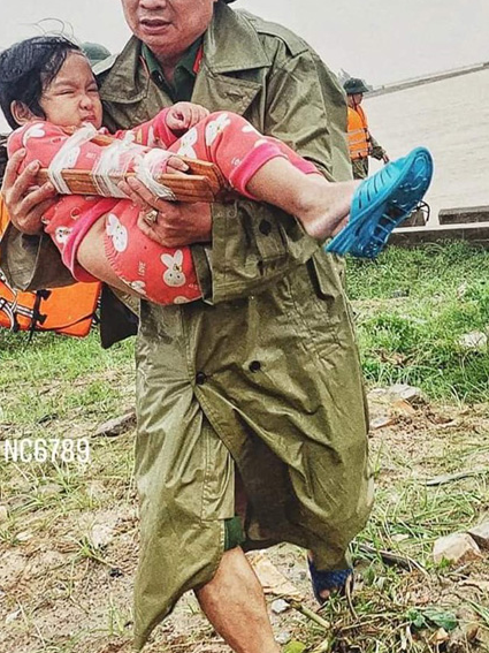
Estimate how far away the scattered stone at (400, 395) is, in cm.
459.4
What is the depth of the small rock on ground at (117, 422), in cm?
486.7
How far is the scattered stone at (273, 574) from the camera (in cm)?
297.5
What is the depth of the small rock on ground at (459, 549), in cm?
279.9
